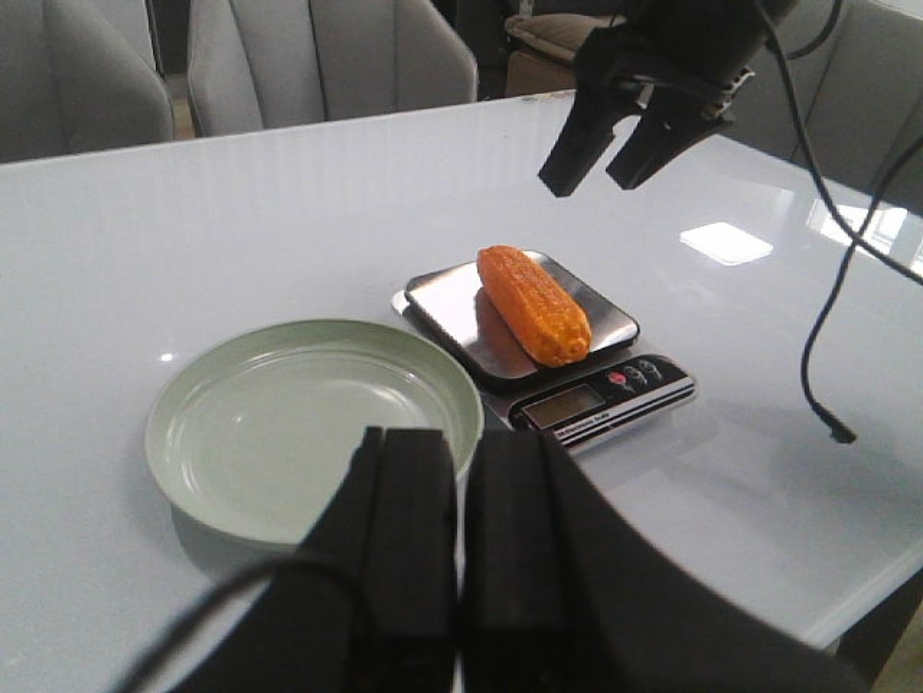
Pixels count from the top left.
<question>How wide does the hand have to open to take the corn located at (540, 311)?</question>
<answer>My estimate is 4.5cm.</answer>
